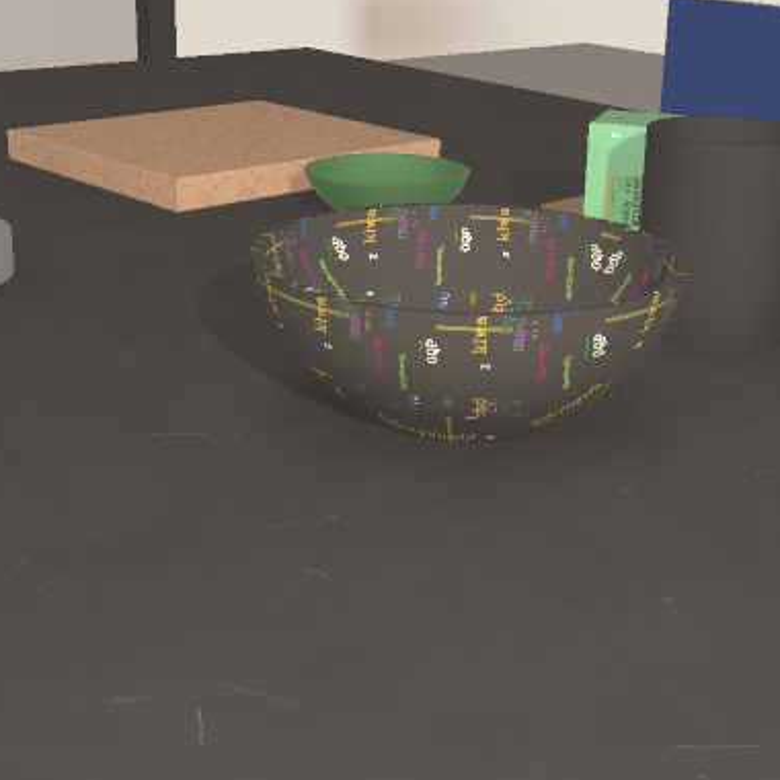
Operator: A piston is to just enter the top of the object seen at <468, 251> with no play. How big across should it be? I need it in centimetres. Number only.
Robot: 17
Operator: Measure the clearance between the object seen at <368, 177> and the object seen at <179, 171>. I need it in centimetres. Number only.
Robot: 4
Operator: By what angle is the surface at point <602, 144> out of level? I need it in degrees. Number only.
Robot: 90
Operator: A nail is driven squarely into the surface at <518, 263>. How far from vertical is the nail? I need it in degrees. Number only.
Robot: 63
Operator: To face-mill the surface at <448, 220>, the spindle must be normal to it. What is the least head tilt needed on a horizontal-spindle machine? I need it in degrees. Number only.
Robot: 10
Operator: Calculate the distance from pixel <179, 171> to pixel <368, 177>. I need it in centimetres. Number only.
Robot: 12
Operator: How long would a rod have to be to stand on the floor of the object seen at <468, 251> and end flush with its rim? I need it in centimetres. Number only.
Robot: 6
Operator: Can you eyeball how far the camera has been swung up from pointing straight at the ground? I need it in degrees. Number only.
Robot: 70
